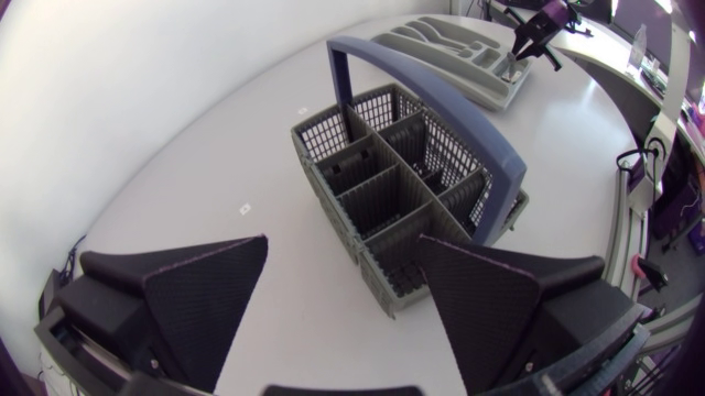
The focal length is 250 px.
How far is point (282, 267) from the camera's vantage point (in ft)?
1.005

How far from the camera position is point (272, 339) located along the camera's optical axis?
25.0 cm

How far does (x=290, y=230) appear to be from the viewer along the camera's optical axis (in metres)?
0.338

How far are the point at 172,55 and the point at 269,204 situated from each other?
459mm

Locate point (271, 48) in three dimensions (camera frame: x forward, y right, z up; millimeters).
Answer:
(637, -205, 381)

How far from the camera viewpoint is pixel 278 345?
245 millimetres

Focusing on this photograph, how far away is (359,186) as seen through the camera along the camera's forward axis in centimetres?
23.9

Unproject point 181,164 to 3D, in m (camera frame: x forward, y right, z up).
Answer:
(0.478, -0.361, 0.034)

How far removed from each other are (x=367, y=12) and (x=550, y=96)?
2.282 ft

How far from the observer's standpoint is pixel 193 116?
0.575 m

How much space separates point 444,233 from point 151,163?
67.2 cm

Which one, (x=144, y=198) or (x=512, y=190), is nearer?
(x=512, y=190)

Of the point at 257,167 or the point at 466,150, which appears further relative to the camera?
the point at 257,167

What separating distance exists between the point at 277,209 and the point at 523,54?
0.566m

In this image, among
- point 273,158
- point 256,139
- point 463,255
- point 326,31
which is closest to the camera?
point 463,255

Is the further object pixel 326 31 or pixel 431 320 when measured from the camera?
pixel 326 31

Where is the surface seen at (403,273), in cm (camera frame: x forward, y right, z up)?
(27.1, 7.2, -10.9)

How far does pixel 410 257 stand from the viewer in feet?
0.863

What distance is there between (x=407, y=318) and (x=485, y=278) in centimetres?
22.7

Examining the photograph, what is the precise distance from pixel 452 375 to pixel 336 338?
0.464ft

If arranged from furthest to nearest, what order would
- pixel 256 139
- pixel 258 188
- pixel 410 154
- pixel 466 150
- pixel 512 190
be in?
pixel 256 139
pixel 258 188
pixel 410 154
pixel 466 150
pixel 512 190

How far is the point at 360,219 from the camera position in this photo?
275mm

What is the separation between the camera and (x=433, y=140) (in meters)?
0.287
